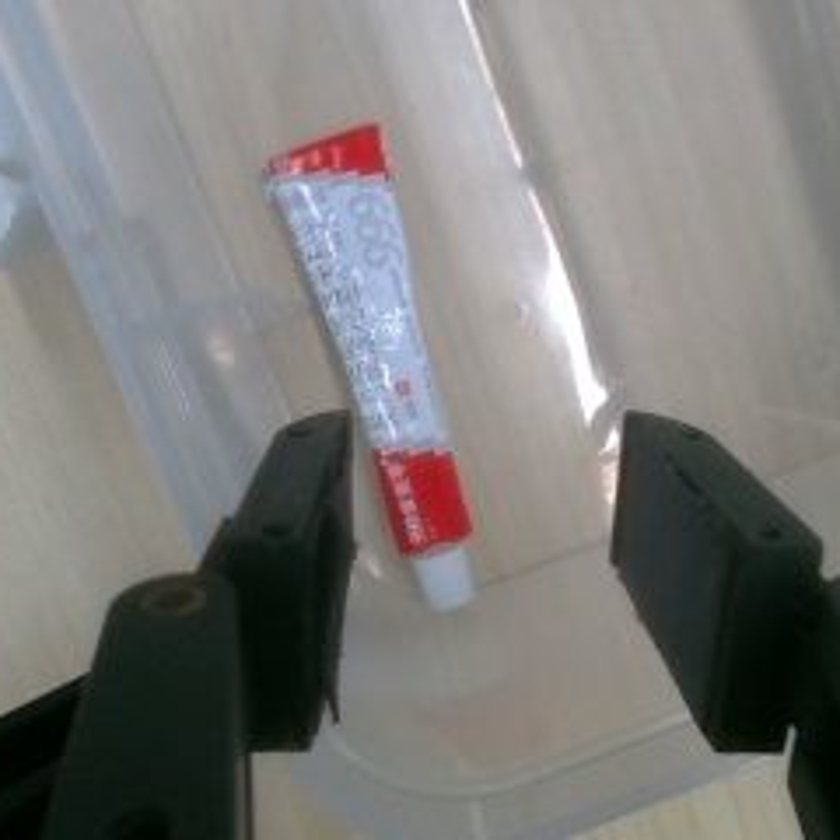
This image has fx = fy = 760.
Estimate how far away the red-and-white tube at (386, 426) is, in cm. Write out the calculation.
Physical size ≈ 12.3 cm
Endpoints: (318, 141), (428, 600)
Size in the image = √((428 − 318)² + (600 − 141)²) = 472 px
Distance = focal length × physical size / size in the image = 760 × 12.3 / 472 = 19.8 cm
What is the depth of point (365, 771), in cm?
11.8
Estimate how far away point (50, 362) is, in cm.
20.8
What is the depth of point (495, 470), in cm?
21.7
